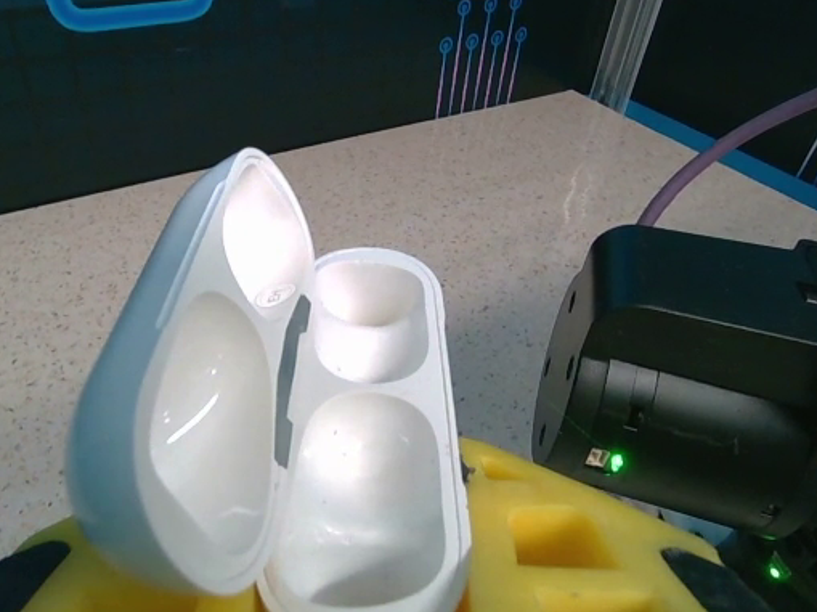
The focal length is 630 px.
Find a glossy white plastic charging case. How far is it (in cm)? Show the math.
Pixel: (247, 448)
Opposite edges: (116, 323), (464, 496)
Apparent size = √((464 − 116)² + (496 − 323)²) = 389 px
Real size ≈ 3.9 cm
Depth = focal length × real size / apparent size = 630 × 3.9 / 389 = 6.3 cm
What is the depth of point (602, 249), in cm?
15.7
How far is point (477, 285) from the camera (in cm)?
49.0
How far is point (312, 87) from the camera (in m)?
0.626
